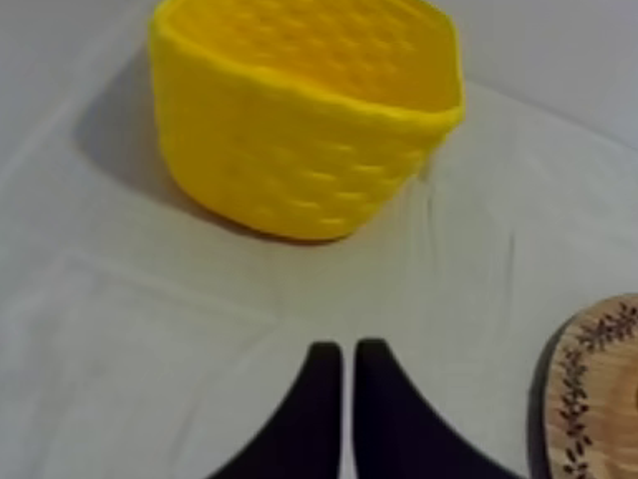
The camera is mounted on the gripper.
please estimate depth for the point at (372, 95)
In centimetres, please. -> Roughly 53.2 centimetres.
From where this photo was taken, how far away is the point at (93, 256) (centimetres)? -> Around 37.1 centimetres.
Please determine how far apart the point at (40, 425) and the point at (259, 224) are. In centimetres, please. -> Roughly 18.4 centimetres.
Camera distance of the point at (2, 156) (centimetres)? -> Roughly 41.0 centimetres from the viewpoint.
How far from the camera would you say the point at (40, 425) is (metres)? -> About 0.282 metres.
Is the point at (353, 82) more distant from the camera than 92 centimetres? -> no
